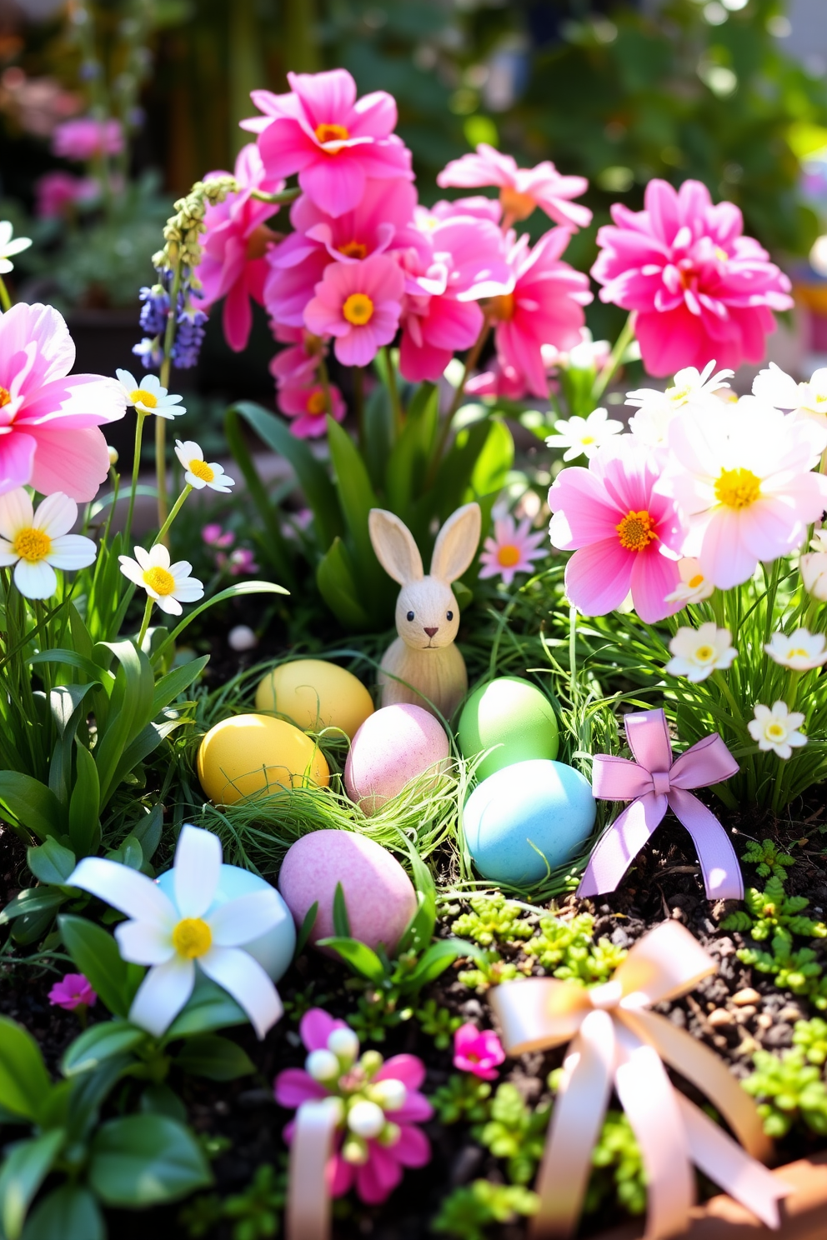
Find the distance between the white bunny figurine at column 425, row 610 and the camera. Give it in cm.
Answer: roughly 62.7 cm
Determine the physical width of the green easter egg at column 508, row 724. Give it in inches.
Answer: roughly 1.7 in
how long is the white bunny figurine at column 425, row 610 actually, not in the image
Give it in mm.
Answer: roughly 91 mm
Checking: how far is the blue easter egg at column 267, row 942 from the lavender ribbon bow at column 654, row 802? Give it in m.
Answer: roughly 0.171 m
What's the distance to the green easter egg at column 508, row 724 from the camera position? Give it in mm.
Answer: roughly 619 mm
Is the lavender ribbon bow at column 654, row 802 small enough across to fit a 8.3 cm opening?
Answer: yes
